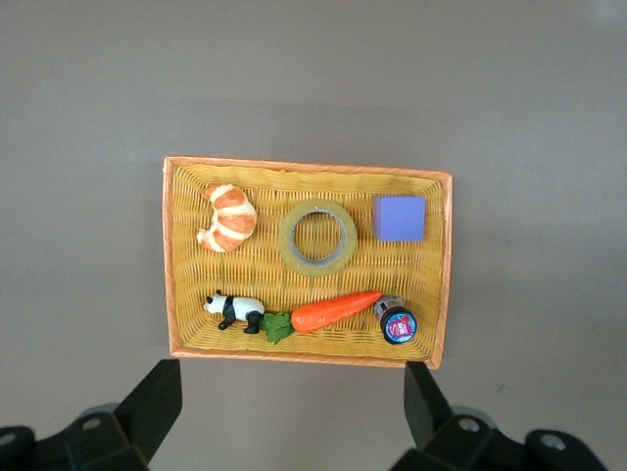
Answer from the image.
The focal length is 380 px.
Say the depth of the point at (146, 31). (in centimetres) 54.9 cm
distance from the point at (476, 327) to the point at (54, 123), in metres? 0.726 m
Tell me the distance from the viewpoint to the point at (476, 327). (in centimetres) 61.2 cm
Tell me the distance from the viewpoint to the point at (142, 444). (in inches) 4.7 in
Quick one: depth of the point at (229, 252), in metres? 0.584 m
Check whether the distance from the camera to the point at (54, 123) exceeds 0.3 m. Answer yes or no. yes
